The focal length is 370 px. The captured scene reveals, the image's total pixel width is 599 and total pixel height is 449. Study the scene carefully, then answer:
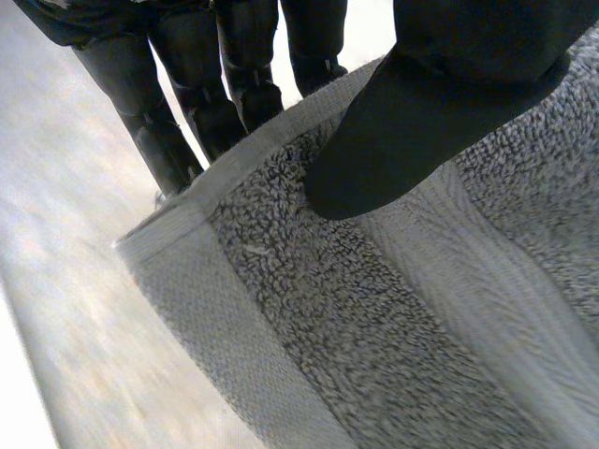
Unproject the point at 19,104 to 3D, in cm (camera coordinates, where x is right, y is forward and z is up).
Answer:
(-54.3, 70.3, 23.9)

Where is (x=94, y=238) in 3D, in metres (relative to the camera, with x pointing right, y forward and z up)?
(-0.349, 0.618, -0.018)

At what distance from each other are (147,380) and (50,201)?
36.5 cm

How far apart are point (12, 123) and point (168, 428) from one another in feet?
2.07

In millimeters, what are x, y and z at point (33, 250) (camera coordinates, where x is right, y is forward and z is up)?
(-455, 620, -39)

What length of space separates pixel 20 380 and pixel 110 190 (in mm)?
321

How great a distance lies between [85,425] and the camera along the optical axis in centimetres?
52.6

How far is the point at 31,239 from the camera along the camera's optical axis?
626 mm

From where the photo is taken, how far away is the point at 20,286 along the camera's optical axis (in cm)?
60.2

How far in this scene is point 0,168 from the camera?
0.67 meters

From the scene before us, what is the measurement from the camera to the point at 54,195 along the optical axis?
64.8cm

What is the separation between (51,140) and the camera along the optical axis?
67.9 centimetres

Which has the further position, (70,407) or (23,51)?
(23,51)

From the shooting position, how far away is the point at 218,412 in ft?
1.66

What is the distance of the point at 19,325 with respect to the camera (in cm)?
58.0

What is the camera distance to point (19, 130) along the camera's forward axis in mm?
687

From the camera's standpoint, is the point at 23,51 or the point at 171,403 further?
the point at 23,51

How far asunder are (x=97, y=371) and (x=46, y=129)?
1.506ft

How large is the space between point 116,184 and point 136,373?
12.59 inches

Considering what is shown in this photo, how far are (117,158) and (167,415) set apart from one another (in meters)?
0.44
